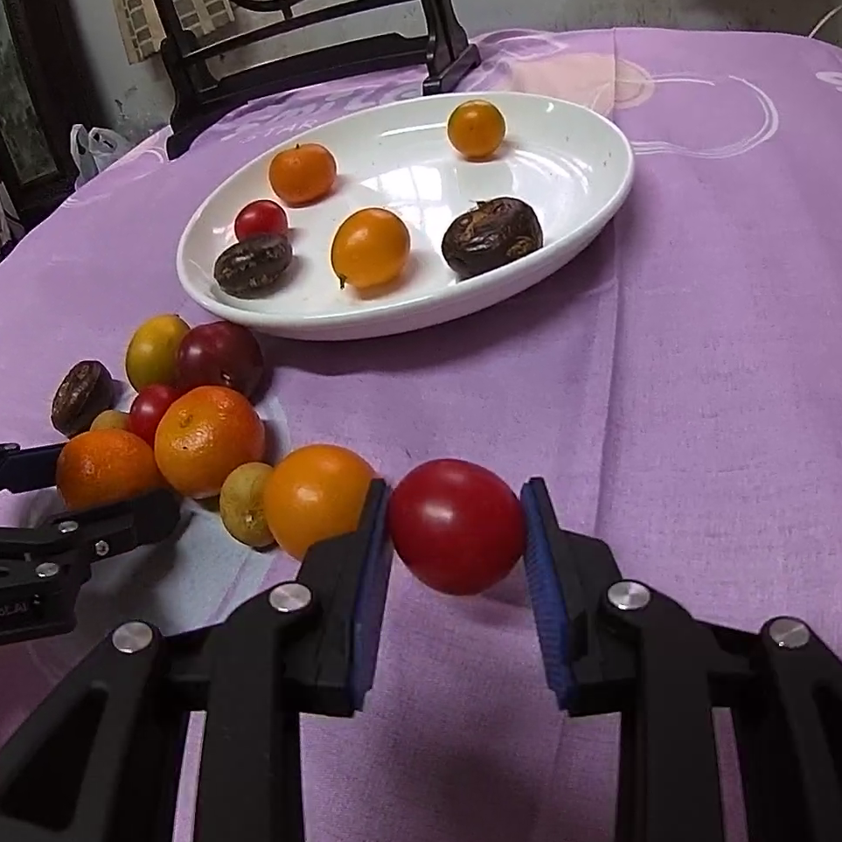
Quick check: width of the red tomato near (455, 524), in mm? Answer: about 29 mm
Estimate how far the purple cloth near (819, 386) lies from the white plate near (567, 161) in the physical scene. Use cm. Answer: about 19.8 cm
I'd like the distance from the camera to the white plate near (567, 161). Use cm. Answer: about 29.8 cm
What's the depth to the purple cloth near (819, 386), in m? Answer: about 0.160 m
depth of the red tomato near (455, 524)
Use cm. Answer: about 10.0 cm
